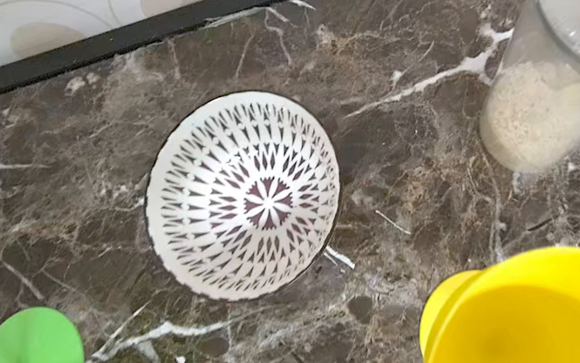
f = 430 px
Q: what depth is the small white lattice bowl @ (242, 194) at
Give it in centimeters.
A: About 30.2 cm.
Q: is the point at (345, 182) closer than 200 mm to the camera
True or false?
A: False.
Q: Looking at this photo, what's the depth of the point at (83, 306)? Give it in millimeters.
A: About 334 mm.
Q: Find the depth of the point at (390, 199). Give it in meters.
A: About 0.289 m.
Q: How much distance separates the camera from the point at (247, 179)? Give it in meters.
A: About 0.302 m.
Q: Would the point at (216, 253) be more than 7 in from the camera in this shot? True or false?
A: True.
